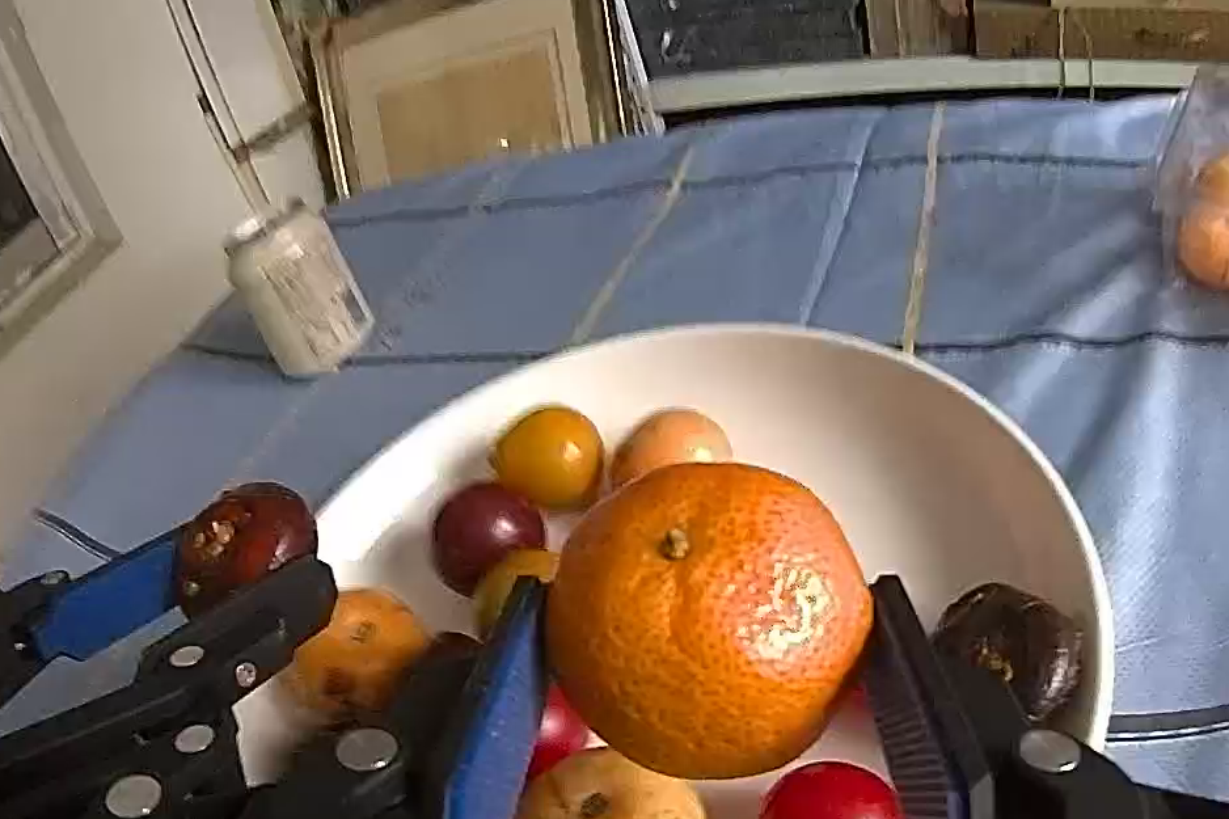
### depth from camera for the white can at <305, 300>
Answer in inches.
15.6 in

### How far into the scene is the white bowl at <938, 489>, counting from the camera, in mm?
241 mm

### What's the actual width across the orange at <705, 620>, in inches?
1.7 in

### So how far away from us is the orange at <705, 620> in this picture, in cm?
9.7 cm

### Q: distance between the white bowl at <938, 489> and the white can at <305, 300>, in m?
0.337 m

